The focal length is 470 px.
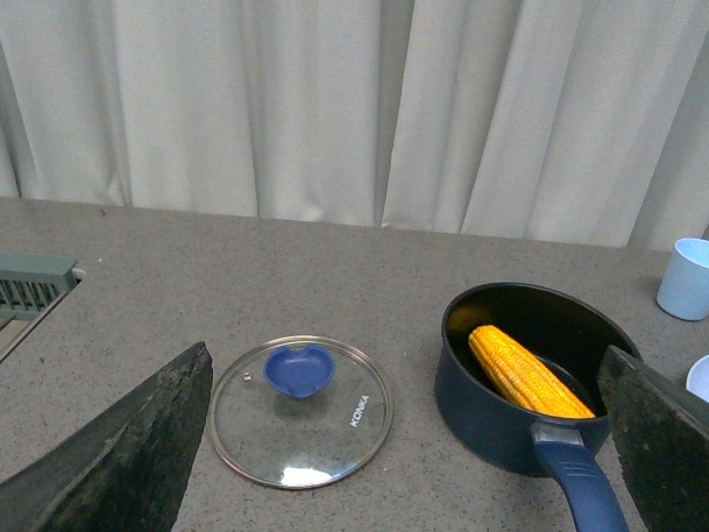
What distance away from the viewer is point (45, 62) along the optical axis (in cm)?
63.4

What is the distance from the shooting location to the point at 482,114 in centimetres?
63.7

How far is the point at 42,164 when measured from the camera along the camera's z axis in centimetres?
71.5

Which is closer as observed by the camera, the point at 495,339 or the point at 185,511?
the point at 185,511

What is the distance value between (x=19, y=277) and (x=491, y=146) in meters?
0.65

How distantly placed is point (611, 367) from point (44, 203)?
2.828 ft

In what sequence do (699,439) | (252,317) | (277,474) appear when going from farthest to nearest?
1. (252,317)
2. (277,474)
3. (699,439)

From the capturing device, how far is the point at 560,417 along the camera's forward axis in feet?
1.07

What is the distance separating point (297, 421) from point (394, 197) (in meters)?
0.39

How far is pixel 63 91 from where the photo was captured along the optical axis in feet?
2.16

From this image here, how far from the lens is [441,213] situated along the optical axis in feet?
2.37

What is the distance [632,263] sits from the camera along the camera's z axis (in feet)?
2.27

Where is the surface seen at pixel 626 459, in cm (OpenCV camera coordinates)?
(5.3, 3.8, 8.8)

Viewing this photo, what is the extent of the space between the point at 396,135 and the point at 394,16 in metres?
0.14

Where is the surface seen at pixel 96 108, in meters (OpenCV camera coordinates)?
(-0.378, -0.230, 0.683)

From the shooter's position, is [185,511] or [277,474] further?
[277,474]

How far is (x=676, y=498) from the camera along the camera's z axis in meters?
0.08

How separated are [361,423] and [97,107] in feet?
1.96

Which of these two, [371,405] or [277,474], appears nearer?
[277,474]

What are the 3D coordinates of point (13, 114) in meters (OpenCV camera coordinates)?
(-0.507, -0.225, 0.694)

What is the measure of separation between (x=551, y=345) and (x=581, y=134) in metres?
0.33

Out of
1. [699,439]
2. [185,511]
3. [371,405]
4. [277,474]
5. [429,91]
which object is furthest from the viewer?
[429,91]

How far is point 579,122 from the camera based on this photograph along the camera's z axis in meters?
0.63
